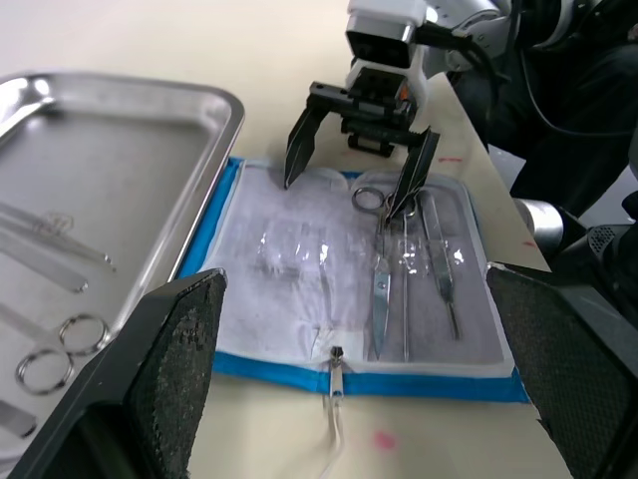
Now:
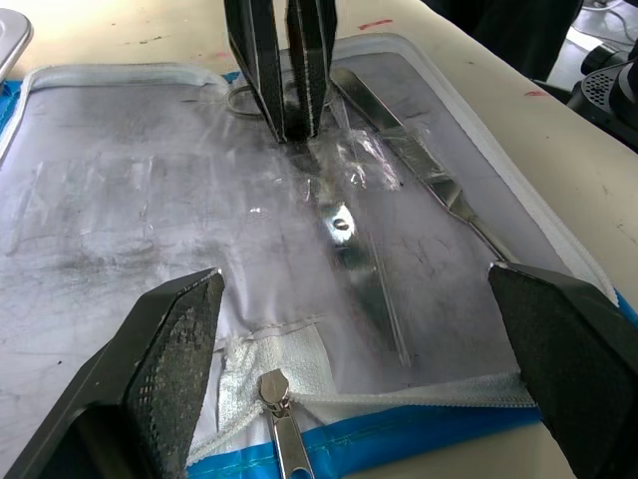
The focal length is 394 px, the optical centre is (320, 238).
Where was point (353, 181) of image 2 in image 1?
[400, 265]
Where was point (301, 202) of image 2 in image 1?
[372, 268]
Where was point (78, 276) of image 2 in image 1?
[262, 274]
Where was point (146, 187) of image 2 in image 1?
[298, 239]
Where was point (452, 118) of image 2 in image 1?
[470, 244]
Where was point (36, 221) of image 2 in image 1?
[244, 241]
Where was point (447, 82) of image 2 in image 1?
[477, 220]
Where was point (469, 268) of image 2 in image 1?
[443, 327]
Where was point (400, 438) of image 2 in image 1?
[385, 383]
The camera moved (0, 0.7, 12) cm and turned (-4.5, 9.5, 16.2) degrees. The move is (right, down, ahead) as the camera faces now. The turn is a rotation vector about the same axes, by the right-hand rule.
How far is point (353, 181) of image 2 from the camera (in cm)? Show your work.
Match in image 1: (400, 265)
Lens distortion: small
Corrected for the turn = (400, 265) rotated by (4.5, -9.5, -16.2) degrees = (334, 220)
Parallax in y = 220 - 181 = 39 px
Pixels from centre = 220 - 238 = -18 px
Depth = (focal length * move down - pixels from centre * move ahead) / parallax = (394 * 0.7 - (-18) * 12) / 39 = (275.8 - (-216)) / 39 = 491.8 / 39 = 12.6 cm
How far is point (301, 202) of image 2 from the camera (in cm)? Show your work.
Match in image 1: (372, 268)
Lens distortion: small
Corrected for the turn = (372, 268) rotated by (4.5, -9.5, -16.2) degrees = (309, 231)
Parallax in y = 231 - 202 = 29 px
Pixels from centre = 231 - 238 = -7 px
Depth = (focal length * move down - pixels from centre * move ahead) / parallax = (394 * 0.7 - (-7) * 12) / 29 = (275.8 - (-84)) / 29 = 359.8 / 29 = 12.4 cm
